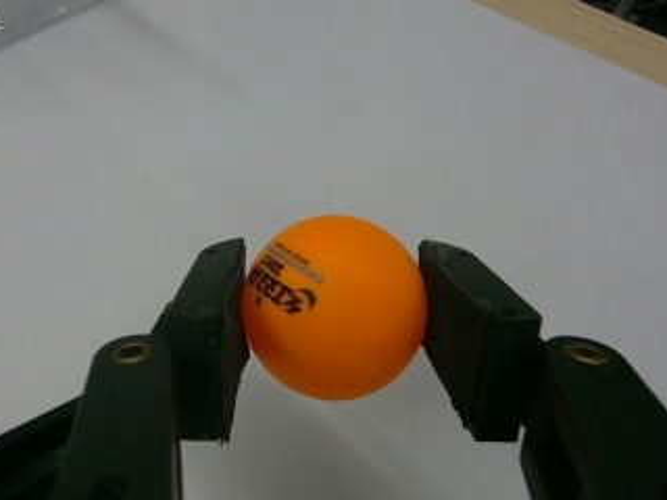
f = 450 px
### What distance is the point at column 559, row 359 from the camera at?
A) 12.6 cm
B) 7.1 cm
B

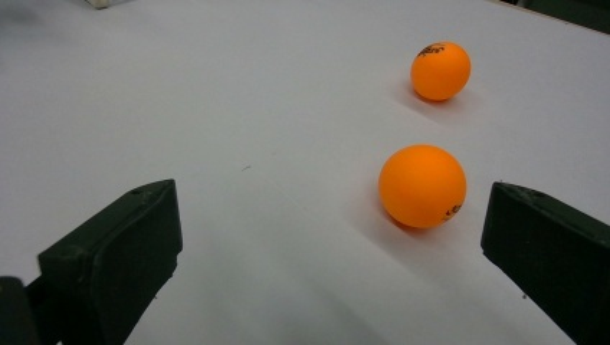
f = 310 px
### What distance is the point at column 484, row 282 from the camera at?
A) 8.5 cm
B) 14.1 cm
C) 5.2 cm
B

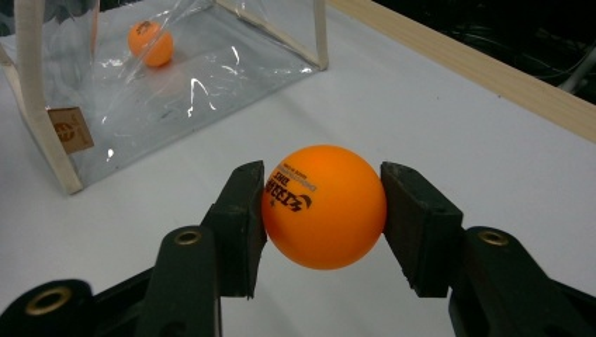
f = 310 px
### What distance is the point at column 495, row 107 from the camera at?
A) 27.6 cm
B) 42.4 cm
A

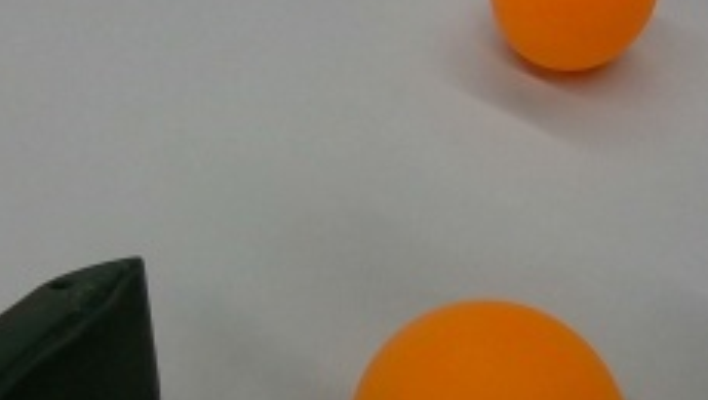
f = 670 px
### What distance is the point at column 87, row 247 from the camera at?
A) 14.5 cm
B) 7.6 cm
A

